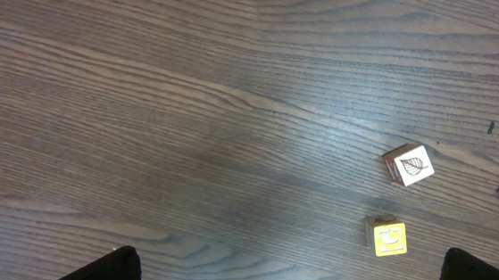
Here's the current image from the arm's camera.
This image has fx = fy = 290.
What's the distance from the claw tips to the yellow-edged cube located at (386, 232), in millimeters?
Something like 200 millimeters.
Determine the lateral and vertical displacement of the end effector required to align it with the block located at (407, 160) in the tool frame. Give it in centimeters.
Shift 11.1 centimeters right and 4.5 centimeters down.
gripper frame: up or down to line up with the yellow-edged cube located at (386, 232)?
Move down.
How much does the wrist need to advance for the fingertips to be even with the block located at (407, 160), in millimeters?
169 millimeters more.
